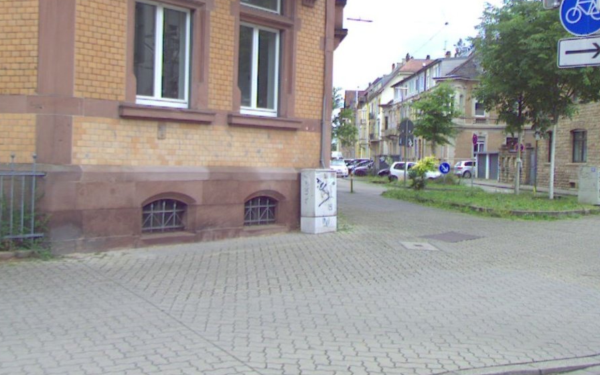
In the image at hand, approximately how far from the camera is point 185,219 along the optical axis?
32.0 feet

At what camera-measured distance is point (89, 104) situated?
835cm

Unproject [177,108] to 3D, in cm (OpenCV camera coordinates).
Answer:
(-174, -108, 929)

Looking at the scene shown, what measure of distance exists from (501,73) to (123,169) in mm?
16794

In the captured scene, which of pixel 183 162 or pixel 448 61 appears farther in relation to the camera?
pixel 448 61

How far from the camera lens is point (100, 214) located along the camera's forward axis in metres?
8.48

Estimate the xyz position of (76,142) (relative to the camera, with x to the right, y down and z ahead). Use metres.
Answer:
(-2.84, -0.55, 8.26)

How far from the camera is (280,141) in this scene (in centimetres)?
1112

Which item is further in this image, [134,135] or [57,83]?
[134,135]

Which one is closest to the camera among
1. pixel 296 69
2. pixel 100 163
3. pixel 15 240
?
pixel 15 240

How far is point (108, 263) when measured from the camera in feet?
25.2

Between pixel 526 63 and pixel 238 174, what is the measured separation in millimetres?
12632

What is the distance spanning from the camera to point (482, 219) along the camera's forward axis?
46.0 ft

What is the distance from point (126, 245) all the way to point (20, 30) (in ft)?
9.76

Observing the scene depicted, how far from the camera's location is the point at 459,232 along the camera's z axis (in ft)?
39.3

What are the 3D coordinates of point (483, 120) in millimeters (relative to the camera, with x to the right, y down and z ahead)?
(17966, -6395, 66402)

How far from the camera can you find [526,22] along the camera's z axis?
20739mm

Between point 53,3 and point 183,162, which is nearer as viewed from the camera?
point 53,3

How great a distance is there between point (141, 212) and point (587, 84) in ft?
52.8

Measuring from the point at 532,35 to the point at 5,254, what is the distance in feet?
54.1

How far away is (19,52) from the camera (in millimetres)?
8054

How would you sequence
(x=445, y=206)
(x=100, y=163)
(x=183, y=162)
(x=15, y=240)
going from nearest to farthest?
(x=15, y=240)
(x=100, y=163)
(x=183, y=162)
(x=445, y=206)

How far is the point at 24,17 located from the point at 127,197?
8.37 ft
